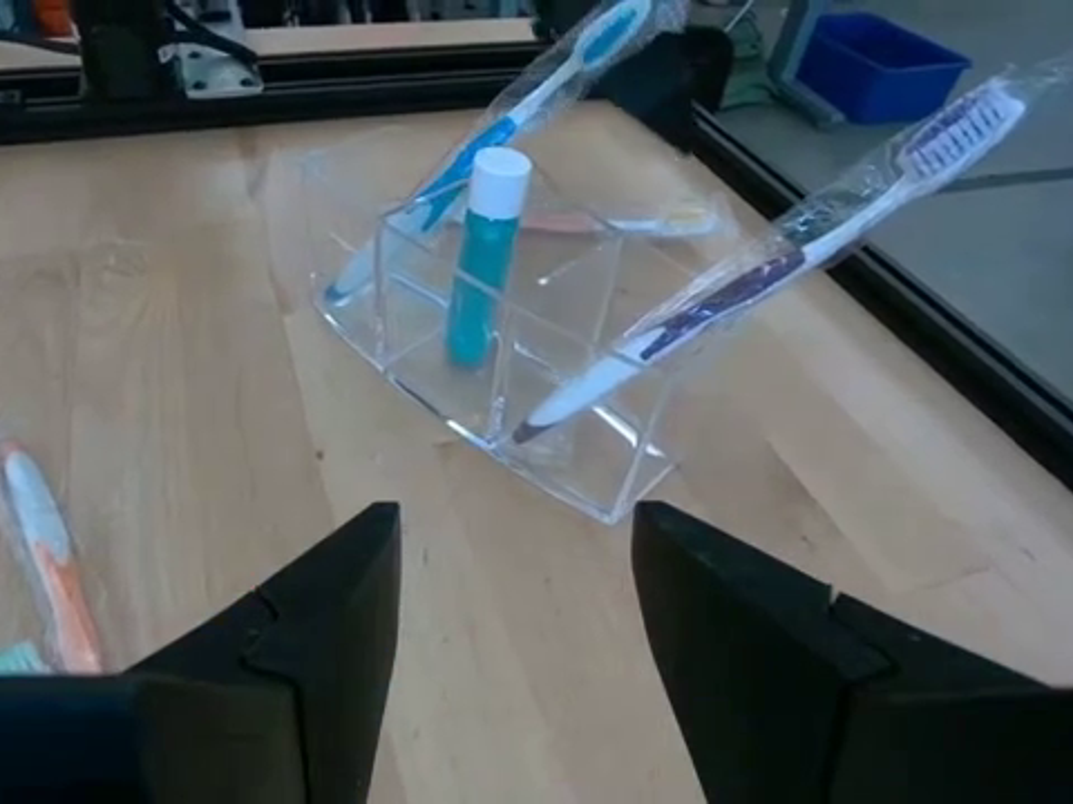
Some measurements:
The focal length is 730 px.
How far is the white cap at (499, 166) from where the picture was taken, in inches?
approx. 10.7 inches
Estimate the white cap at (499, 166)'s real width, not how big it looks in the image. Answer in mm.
approx. 21 millimetres
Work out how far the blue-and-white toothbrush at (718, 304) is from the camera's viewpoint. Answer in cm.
approx. 19.7 centimetres
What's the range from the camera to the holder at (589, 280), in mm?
approx. 388 millimetres
